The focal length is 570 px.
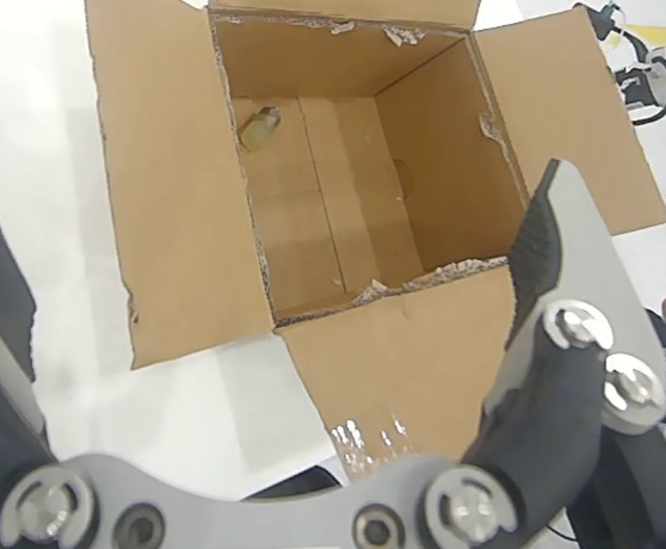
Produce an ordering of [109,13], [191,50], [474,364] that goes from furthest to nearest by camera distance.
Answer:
[474,364], [191,50], [109,13]

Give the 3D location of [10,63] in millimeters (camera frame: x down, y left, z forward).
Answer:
(-177, 281, 445)

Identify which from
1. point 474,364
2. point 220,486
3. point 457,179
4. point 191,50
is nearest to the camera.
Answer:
point 191,50

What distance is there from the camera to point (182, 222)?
317 mm

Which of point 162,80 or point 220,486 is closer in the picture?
point 162,80

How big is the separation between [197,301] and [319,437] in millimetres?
295

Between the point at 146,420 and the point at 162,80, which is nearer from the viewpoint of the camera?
the point at 162,80

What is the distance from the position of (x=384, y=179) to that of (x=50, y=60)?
38.8 cm

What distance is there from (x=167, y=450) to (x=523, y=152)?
0.420 meters

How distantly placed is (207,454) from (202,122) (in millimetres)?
293

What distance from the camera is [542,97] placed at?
0.561 metres

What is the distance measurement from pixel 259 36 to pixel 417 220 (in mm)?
320

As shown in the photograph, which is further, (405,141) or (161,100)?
(405,141)

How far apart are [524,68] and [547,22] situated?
0.198 feet

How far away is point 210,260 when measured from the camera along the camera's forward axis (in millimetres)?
335

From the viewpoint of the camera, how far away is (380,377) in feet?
1.279

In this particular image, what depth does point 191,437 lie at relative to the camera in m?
0.505

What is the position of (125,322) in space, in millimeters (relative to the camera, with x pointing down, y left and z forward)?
(41, 172, 482)

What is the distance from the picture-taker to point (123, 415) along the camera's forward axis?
18.69 inches

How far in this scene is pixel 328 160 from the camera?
0.631m

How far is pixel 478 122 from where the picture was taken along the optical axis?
1.925ft

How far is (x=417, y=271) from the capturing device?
26.82 inches

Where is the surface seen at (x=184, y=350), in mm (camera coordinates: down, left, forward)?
(38, 76, 301)
